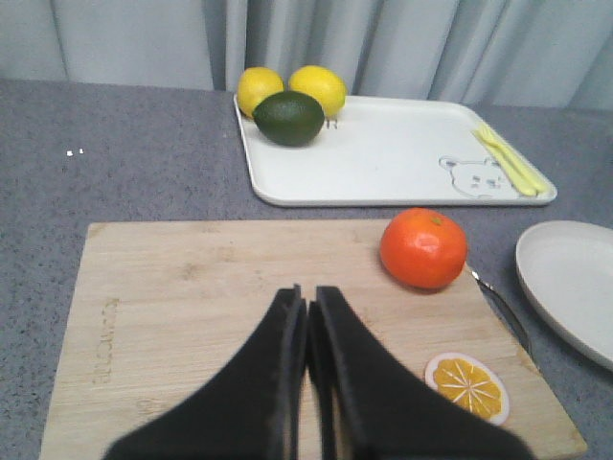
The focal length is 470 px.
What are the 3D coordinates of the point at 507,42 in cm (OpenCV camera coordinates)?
(32.2, -26.7, 76.2)

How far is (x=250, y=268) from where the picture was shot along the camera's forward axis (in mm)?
384

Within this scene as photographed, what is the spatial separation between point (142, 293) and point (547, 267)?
14.86 inches

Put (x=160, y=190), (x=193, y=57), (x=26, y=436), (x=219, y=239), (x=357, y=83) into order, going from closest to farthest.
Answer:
(x=26, y=436)
(x=219, y=239)
(x=160, y=190)
(x=193, y=57)
(x=357, y=83)

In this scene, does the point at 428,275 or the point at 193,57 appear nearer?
the point at 428,275

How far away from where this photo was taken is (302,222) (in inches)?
17.40

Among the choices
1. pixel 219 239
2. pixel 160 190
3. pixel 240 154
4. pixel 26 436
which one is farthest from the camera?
pixel 240 154

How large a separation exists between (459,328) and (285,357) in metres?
0.320

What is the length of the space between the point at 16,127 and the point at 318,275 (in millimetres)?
378

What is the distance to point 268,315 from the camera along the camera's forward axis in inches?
4.04

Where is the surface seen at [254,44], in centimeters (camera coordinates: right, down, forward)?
(-7.8, -23.9, 68.8)

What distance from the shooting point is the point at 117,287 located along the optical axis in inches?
13.63

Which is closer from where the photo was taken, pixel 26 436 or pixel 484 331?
pixel 26 436

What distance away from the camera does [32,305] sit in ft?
1.120

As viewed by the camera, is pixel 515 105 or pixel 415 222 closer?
pixel 415 222

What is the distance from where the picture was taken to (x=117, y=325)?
0.321 m

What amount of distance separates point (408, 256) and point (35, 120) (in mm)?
441

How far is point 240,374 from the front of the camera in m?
0.077

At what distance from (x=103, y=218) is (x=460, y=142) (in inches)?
18.76

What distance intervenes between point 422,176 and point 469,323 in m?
0.236

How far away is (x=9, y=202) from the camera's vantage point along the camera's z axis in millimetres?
421

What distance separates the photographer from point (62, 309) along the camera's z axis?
0.343 meters

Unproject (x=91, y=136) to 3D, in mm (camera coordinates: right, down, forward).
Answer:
(-240, -80, 526)
